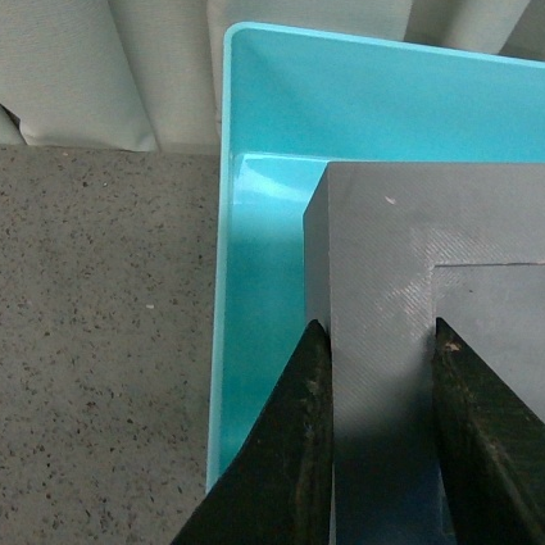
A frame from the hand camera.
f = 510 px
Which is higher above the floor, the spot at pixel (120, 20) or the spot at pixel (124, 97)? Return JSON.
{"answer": "spot at pixel (120, 20)"}
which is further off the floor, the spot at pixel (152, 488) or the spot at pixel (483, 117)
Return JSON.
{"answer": "spot at pixel (483, 117)"}
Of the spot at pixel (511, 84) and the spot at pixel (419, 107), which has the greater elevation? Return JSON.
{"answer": "spot at pixel (511, 84)"}
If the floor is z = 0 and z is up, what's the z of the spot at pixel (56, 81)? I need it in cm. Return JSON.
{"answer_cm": 7.3}
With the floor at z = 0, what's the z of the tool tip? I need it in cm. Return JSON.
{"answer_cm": 19.4}
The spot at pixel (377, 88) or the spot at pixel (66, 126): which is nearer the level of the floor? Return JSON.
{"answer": "spot at pixel (66, 126)"}
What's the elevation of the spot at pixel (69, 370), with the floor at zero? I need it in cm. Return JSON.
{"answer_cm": 0.0}
